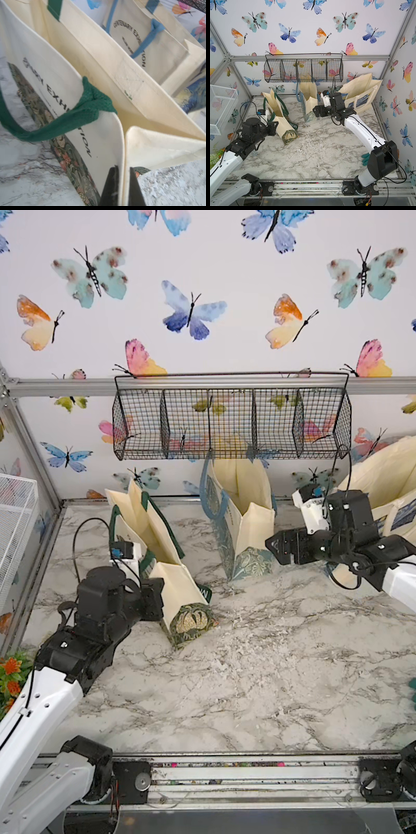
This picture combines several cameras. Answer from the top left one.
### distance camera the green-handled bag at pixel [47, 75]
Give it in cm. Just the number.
15.8

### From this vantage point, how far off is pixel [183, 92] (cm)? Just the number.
45.1

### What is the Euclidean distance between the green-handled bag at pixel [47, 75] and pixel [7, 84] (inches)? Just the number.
11.0

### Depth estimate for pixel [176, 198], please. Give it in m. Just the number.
0.310

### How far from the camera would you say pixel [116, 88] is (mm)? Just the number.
163

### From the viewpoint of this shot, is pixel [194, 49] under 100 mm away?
no

